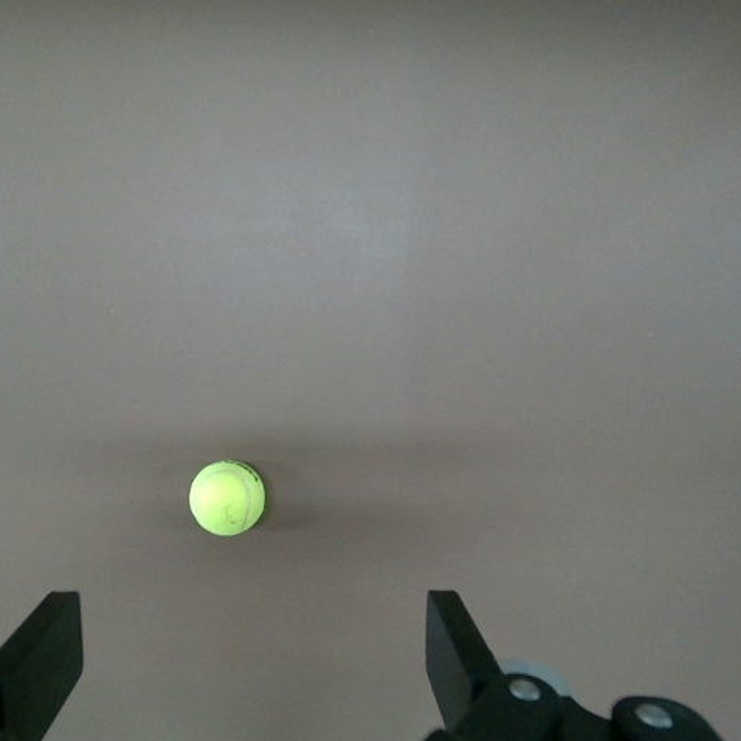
Prompt: To pick up the fuzzy yellow-green tennis ball, how wide is it across (cm)?
Response: 6.4

Prompt: What depth would a depth sensor at the camera report for the fuzzy yellow-green tennis ball (cm)?
Response: 50.5

